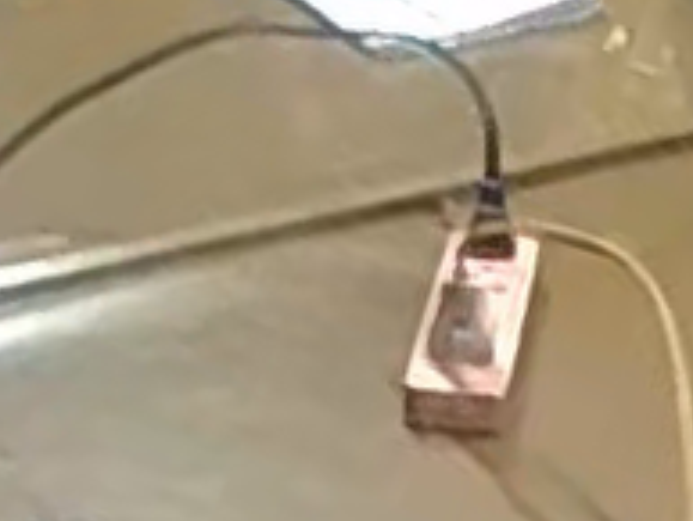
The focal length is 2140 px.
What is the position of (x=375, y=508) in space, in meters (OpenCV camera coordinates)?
(0.012, 0.102, 0.878)

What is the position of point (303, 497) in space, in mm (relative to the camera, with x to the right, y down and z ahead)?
(-18, 98, 882)

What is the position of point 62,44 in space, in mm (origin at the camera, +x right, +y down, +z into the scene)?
(-196, -148, 1490)

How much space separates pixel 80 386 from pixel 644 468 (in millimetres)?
254

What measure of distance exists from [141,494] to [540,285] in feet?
0.74

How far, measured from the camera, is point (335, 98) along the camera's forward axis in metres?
1.15

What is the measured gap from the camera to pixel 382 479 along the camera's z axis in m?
0.89

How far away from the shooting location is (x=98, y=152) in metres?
1.11

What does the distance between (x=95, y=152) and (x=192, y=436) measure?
241mm

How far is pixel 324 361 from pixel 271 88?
0.22m

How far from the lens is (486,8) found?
1.38 m

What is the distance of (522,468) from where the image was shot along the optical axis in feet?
2.92

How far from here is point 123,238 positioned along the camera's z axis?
3.619 ft

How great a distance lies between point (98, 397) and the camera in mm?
944

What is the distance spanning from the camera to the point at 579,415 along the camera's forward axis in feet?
2.98

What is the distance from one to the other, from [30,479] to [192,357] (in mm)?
130

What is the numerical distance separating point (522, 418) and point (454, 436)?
0.03 m

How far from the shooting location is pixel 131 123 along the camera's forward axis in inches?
44.21
